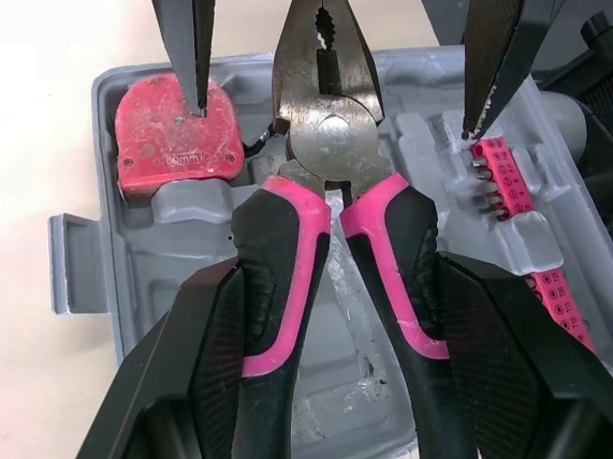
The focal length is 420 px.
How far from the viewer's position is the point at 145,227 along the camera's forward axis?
7.84 inches

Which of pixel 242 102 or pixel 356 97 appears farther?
pixel 242 102

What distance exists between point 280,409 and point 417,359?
3.1 cm

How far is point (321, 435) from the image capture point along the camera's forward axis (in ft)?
0.60

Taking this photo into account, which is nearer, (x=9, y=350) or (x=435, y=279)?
(x=435, y=279)

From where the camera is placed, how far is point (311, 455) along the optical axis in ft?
0.59

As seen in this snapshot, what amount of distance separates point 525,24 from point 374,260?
63mm

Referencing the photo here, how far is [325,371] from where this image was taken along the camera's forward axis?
0.639 feet

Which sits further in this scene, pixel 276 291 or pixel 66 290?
pixel 66 290

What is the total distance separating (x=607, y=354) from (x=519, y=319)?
188 millimetres

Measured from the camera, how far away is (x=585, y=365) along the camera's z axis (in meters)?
0.06

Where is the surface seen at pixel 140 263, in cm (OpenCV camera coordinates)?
(-7.6, 1.5, 19.1)

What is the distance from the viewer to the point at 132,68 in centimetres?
22.0

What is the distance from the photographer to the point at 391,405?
19.3 cm

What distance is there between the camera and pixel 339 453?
0.590 feet

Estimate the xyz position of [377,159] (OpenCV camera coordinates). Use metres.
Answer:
(0.017, -0.017, 0.101)

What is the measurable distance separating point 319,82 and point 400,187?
1.38 inches

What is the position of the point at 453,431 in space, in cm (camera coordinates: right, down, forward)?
(3.1, 4.3, 8.8)

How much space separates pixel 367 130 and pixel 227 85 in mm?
148

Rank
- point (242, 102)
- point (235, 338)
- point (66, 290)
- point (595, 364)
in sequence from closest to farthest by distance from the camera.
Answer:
1. point (595, 364)
2. point (235, 338)
3. point (66, 290)
4. point (242, 102)

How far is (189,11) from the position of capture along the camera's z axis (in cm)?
9.9

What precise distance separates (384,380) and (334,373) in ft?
0.08

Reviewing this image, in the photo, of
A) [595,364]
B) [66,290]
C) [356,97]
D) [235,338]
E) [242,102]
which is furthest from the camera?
[242,102]
